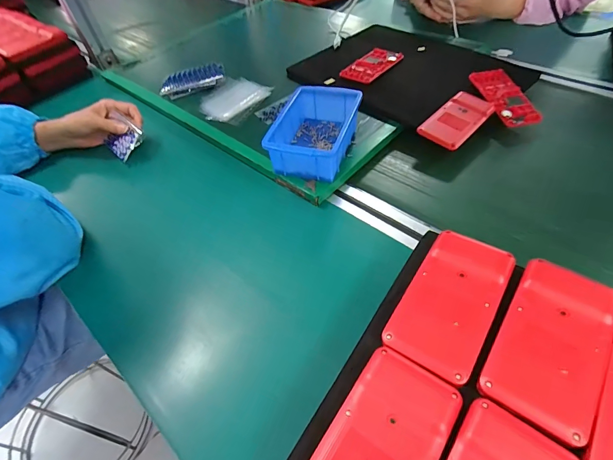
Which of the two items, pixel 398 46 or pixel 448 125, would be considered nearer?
pixel 448 125

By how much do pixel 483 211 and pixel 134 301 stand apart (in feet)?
2.081

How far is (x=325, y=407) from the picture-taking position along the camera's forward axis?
243 millimetres

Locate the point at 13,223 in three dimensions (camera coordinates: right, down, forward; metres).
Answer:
(-0.303, -0.007, 0.356)

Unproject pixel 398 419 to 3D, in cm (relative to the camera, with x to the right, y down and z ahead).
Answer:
(5.7, 11.8, 21.5)

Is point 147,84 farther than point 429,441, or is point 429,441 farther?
point 147,84

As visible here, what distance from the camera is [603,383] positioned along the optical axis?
0.216m

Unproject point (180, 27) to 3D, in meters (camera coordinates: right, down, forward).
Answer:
(-0.509, -0.816, 1.389)

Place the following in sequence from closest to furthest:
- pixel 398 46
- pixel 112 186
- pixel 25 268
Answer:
pixel 25 268 → pixel 112 186 → pixel 398 46

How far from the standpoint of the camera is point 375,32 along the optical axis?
0.705 metres

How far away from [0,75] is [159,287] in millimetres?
490

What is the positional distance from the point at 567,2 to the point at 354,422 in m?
0.972

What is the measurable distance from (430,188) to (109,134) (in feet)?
1.613

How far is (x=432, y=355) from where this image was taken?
23.7 centimetres

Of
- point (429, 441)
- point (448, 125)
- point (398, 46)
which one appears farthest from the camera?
point (398, 46)

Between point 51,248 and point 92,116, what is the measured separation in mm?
236

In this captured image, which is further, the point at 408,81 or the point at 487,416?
the point at 408,81

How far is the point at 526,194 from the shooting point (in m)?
0.448

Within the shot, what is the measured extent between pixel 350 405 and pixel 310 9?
95.5cm

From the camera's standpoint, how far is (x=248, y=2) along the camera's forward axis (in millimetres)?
958

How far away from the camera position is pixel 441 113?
500 millimetres

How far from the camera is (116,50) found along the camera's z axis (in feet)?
2.484

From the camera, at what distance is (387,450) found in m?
0.206
